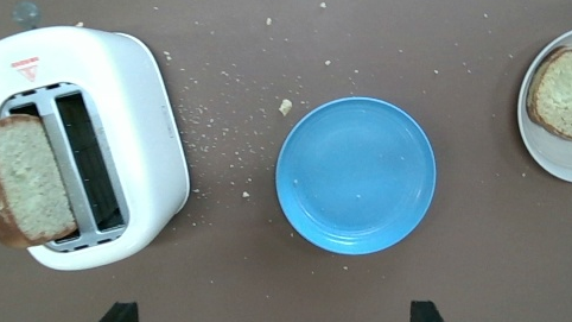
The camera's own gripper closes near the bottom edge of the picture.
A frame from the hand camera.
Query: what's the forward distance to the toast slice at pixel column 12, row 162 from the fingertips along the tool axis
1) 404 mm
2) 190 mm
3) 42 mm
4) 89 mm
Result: 2) 190 mm
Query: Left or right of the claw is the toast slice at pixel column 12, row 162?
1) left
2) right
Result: 1) left
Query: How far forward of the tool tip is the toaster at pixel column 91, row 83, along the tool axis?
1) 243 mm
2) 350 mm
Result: 1) 243 mm
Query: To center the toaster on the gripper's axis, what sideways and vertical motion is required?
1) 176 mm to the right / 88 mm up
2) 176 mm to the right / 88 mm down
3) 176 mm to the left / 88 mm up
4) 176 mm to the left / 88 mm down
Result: 3) 176 mm to the left / 88 mm up
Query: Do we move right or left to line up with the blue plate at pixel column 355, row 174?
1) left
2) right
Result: 2) right
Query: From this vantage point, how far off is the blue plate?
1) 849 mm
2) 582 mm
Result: 2) 582 mm
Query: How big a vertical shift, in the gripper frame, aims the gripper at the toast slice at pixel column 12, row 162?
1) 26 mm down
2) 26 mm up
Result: 2) 26 mm up
